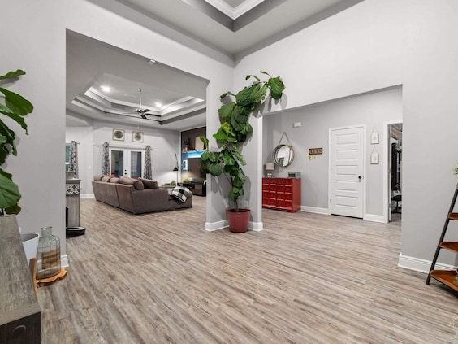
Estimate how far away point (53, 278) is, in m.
2.19
